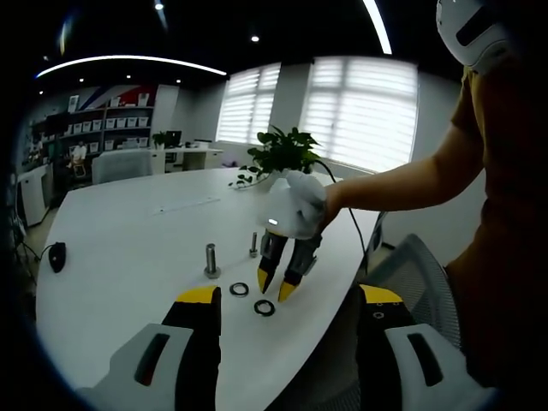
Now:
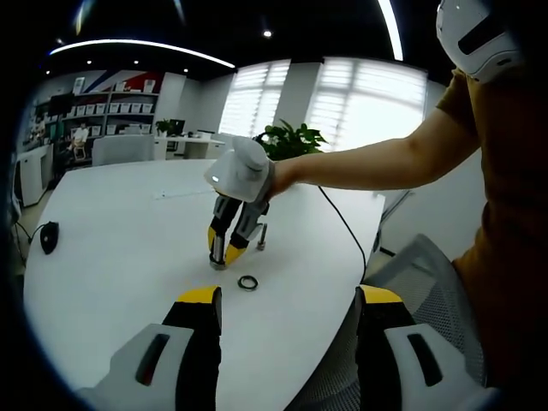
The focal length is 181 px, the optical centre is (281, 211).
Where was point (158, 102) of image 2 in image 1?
[154, 114]
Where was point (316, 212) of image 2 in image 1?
hidden
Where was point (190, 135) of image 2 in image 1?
[187, 145]
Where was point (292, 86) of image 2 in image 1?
[285, 88]
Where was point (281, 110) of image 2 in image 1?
[275, 113]
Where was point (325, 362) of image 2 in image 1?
[313, 362]
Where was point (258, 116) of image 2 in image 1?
[253, 122]
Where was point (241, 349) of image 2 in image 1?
[234, 350]
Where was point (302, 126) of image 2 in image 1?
[293, 130]
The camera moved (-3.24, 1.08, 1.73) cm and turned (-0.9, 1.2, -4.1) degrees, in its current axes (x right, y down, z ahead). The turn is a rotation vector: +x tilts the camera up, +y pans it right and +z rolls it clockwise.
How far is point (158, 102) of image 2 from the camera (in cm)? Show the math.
Same point in image 1: (154, 114)
Lens distortion: too large to triangulate
Estimated depth ≈ 323.0 cm
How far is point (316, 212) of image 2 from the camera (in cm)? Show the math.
Same point in image 1: hidden, so can't triangulate
Estimated depth ≈ 74.4 cm
